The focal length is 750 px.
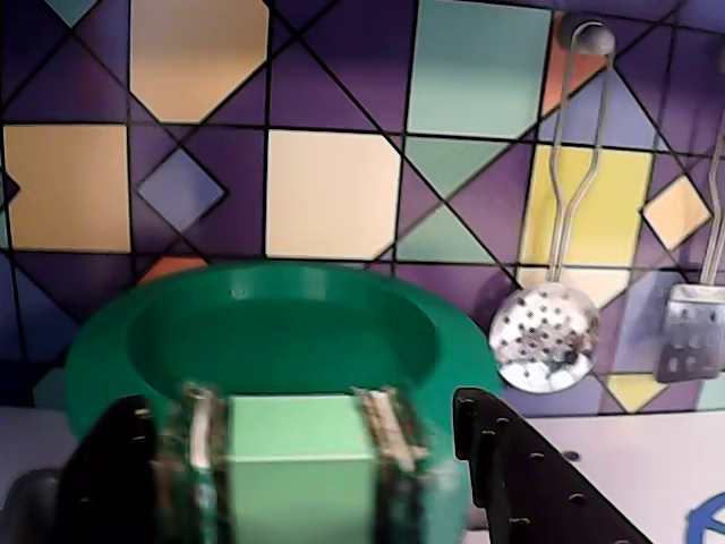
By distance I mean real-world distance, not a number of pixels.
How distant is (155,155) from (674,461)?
0.974 ft

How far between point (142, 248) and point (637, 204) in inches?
9.42

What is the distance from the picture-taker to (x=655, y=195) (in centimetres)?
36.3

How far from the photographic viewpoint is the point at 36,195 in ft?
1.06

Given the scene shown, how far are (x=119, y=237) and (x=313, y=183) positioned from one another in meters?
0.09

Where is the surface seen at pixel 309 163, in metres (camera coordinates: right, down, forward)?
(-0.035, -0.047, 0.335)

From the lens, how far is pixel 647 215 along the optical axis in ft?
1.20

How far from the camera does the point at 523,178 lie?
35.1 centimetres

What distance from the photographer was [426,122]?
0.34 meters

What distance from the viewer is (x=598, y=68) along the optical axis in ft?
1.11

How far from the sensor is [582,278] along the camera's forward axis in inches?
14.73

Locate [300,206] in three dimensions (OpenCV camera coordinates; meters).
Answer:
(-0.040, -0.028, 0.341)

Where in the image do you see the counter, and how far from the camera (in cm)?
(634, 453), 38.0 cm

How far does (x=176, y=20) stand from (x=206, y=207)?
8.3 cm

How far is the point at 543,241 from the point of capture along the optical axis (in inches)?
14.34
